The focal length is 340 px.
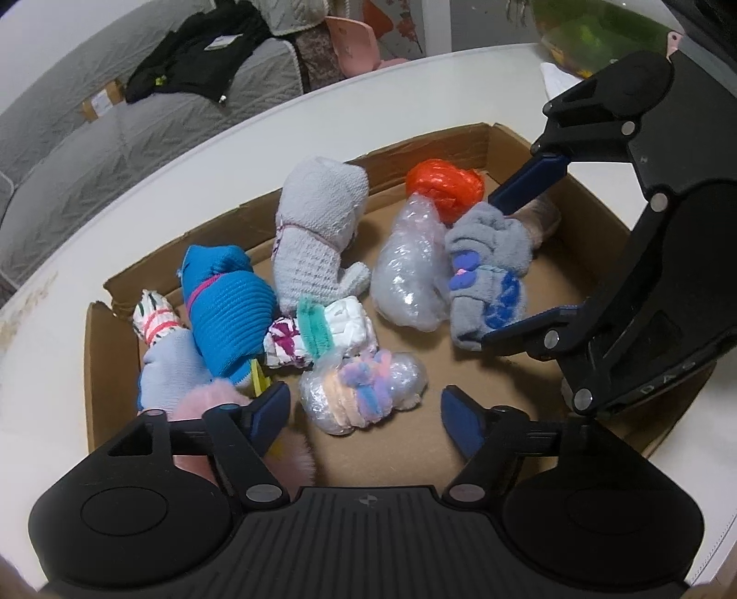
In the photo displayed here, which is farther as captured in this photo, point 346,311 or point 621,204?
point 621,204

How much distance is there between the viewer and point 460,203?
194mm

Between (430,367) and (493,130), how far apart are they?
0.572 feet

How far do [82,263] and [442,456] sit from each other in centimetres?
38.5

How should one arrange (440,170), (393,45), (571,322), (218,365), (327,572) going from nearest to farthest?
(327,572), (571,322), (218,365), (440,170), (393,45)

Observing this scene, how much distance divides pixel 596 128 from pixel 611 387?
10.2 cm

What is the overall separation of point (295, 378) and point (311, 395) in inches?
1.08

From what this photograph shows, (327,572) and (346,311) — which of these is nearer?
(327,572)

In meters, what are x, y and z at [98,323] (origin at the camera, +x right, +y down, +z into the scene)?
(-0.171, 0.012, 0.168)

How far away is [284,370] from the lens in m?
0.177

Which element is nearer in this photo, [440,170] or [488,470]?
[488,470]

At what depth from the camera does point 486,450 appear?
7.4cm

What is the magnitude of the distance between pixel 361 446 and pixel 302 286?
0.084 m

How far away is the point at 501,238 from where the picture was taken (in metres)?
0.155

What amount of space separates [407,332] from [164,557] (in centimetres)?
15.7

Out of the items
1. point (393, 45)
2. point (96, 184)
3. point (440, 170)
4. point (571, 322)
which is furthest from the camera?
point (393, 45)

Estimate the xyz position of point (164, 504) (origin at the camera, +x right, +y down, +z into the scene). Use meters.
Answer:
(-0.038, 0.038, 0.048)

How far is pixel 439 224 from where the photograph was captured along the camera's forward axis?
0.177 m

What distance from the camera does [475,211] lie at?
0.165 meters

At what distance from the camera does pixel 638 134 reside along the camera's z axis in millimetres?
78

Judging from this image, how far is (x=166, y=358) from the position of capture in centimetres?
14.5

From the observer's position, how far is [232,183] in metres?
0.291

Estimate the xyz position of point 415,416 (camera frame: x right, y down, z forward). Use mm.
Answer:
(23, 54, 159)
